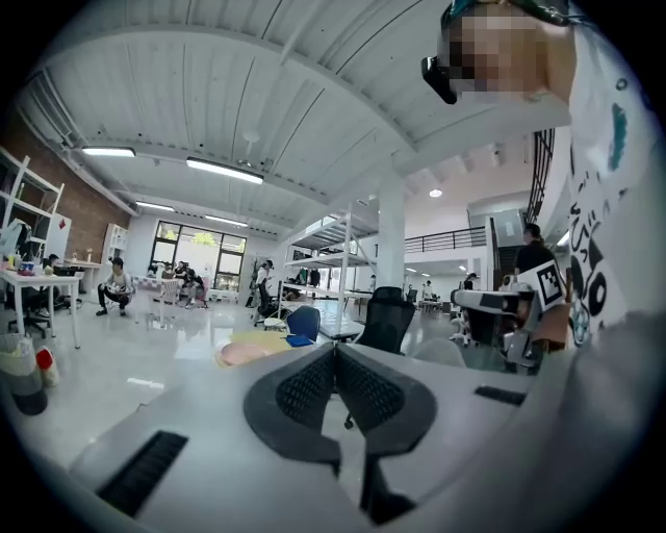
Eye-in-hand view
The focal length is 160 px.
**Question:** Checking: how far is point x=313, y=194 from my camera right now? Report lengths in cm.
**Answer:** From the lens, point x=313, y=194 is about 299.3 centimeters away.

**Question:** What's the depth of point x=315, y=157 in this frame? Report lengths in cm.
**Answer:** Along the camera's viewing axis, point x=315, y=157 is 211.7 centimeters out.

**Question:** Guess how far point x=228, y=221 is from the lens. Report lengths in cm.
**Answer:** The camera is separated from point x=228, y=221 by 404.4 centimeters.

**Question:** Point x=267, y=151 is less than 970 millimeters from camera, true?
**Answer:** no

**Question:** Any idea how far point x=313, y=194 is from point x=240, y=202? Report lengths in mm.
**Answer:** Going straight from point x=313, y=194 to point x=240, y=202 covers 2128 millimeters.

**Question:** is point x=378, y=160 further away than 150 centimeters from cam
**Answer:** yes

